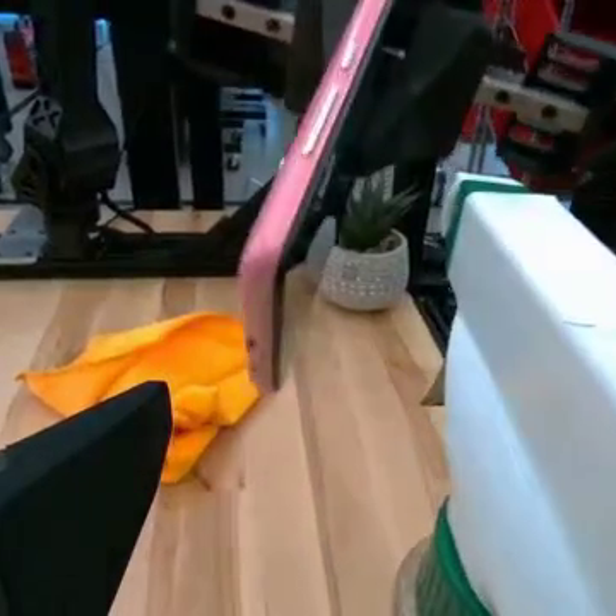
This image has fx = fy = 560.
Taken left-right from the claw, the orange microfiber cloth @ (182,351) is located 12 centimetres to the left.
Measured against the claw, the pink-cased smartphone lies left.
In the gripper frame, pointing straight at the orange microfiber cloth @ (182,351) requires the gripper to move down.
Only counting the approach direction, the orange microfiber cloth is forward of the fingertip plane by 29 centimetres.
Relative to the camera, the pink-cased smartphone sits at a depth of 12 centimetres.
